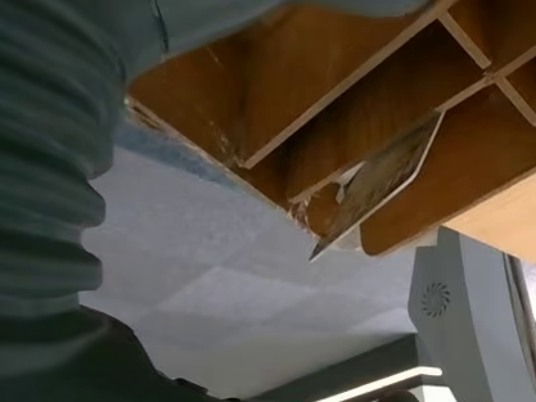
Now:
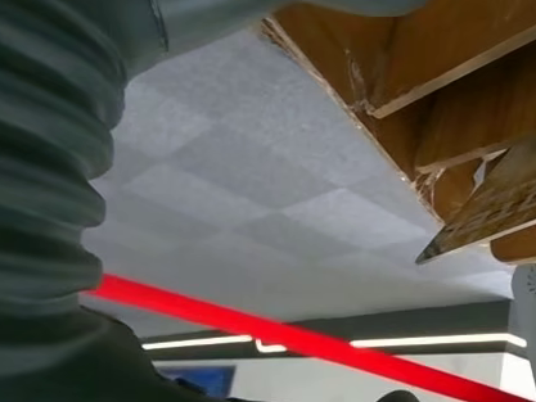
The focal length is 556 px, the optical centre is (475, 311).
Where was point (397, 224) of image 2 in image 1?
[283, 288]
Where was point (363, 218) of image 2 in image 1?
[246, 292]
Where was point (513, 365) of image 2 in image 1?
[433, 393]
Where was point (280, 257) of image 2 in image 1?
[168, 353]
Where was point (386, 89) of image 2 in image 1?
[249, 145]
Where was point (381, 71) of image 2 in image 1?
[241, 133]
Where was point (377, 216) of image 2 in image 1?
[260, 285]
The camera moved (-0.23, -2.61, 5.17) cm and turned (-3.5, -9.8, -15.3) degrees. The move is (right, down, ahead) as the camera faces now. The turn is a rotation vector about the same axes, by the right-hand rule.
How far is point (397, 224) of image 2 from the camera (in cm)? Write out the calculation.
Match in image 1: (283, 288)
Lens distortion: small
With the camera's turn undone = (283, 288) rotated by (3.5, 9.8, 15.3) degrees = (399, 220)
Parallax in y = 220 − 224 = -4 px, too small to triangulate
Estimated depth ≈ 236.0 cm
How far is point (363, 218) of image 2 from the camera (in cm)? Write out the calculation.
Match in image 1: (246, 292)
Lens distortion: small
With the camera's turn undone = (246, 292) rotated by (3.5, 9.8, 15.3) degrees = (365, 215)
Parallax in y = 215 − 218 = -3 px, too small to triangulate
Estimated depth ≈ 234.3 cm
